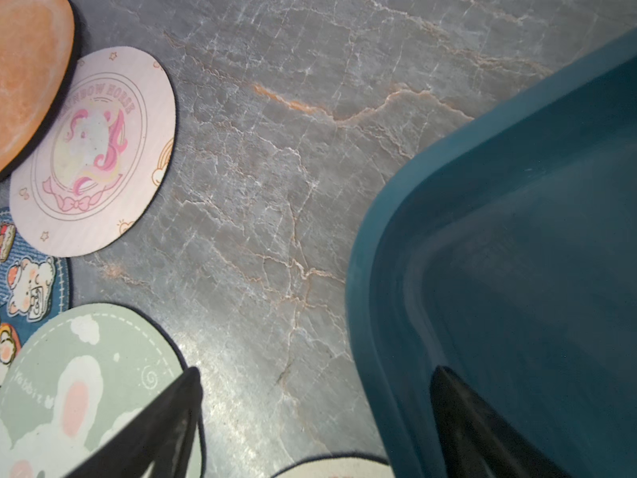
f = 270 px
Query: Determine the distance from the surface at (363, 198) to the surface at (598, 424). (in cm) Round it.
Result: 14 cm.
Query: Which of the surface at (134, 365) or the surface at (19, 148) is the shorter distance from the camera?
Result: The surface at (134, 365).
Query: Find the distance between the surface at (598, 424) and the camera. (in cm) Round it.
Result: 12 cm.
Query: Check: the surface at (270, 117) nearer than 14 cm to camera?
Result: No.
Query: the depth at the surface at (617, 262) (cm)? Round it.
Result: 12 cm.
